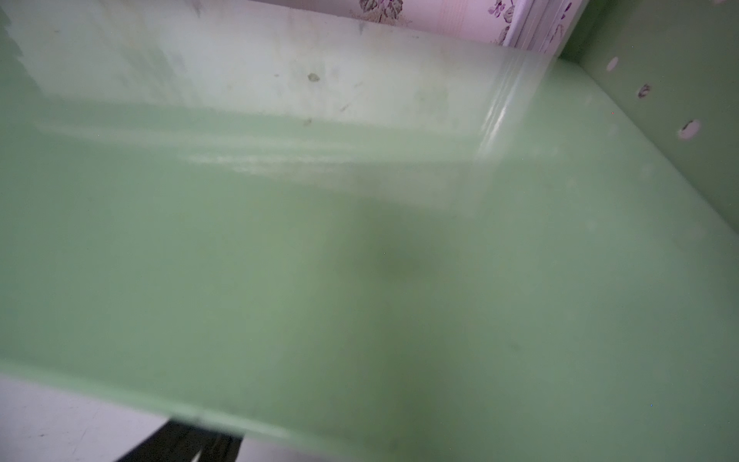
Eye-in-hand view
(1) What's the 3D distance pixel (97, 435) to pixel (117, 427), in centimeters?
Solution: 0.8 cm
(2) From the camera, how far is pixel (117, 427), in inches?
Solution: 5.0 in
